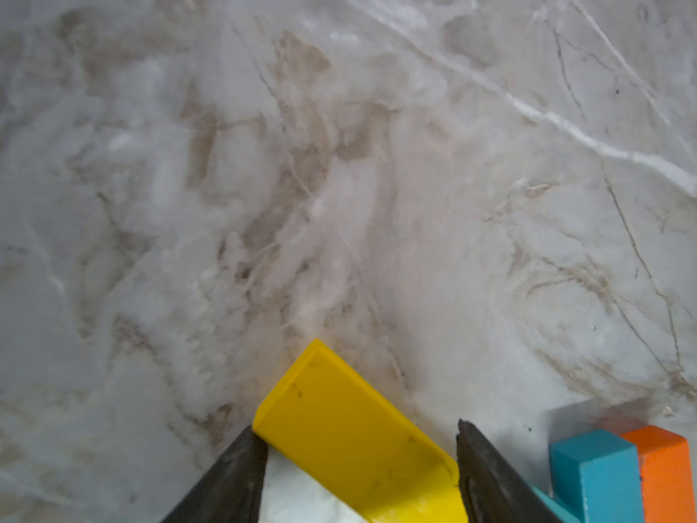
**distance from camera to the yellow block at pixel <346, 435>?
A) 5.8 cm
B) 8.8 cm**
B) 8.8 cm

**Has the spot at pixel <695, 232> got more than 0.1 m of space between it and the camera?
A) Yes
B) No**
A) Yes

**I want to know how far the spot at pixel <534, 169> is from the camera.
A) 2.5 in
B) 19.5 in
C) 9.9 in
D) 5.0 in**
D) 5.0 in

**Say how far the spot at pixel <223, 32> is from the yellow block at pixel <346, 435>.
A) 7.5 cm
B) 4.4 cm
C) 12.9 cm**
C) 12.9 cm

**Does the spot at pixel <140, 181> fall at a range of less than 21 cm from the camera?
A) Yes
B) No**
A) Yes

